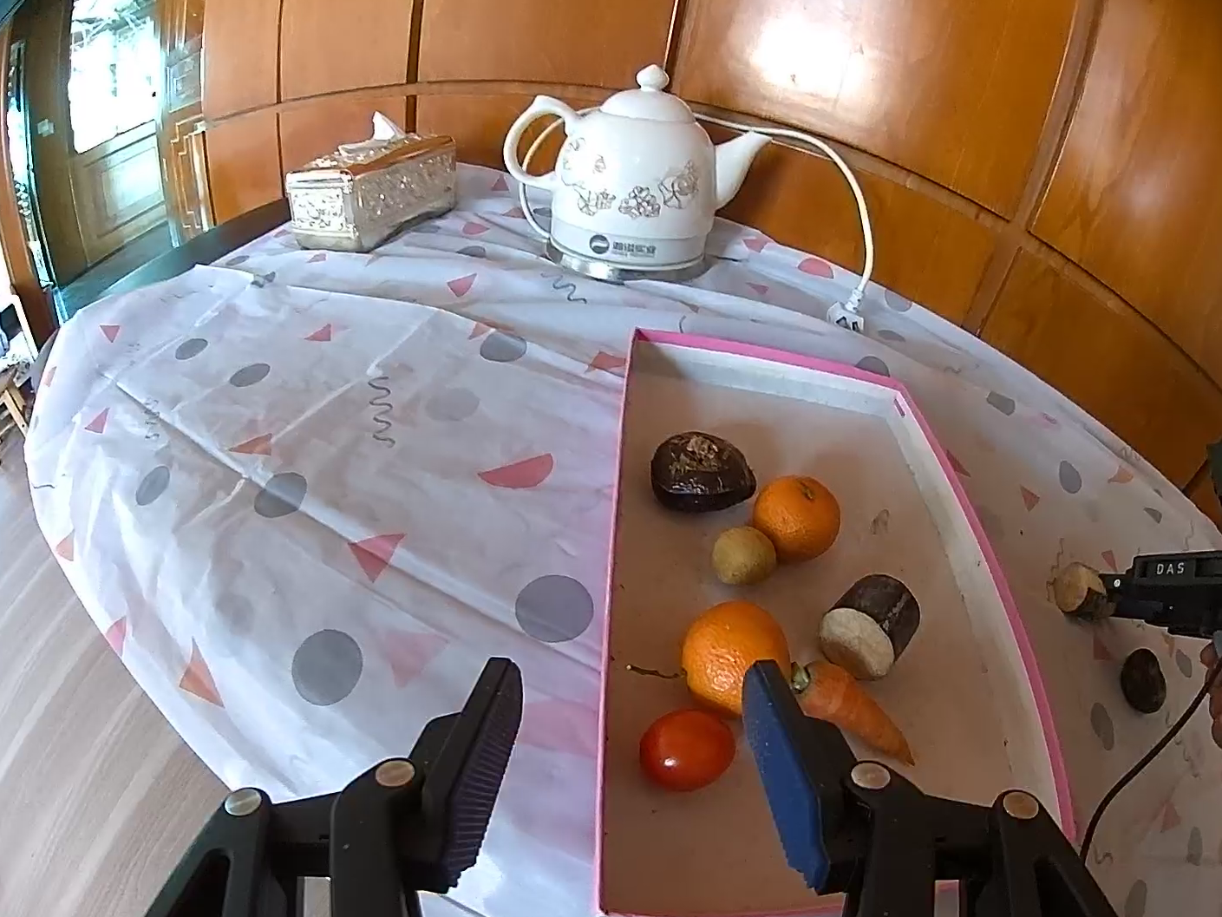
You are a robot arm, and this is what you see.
On a crowded shelf, which would be harder to squeeze into a gap, the silver tissue box seen at (x=368, y=191) or the tomato seen at (x=686, y=749)?
Answer: the silver tissue box
Someone ordered these by distance from the lens, farthest first: the carrot, then the white kettle. Is that correct or wrong?
Answer: wrong
From this camera angle, which side of the white kettle should you search to find the carrot: right or left?
Answer: right
Ranking the objects by how close they appear to the image's bottom edge, closest first, does the tomato seen at (x=686, y=749) rank above the white kettle?
Answer: yes
Using a camera frame where z increases straight out from the lens, is the z value of the small tan fruit seen at (x=744, y=555) larger than that of the white kettle?
Answer: no
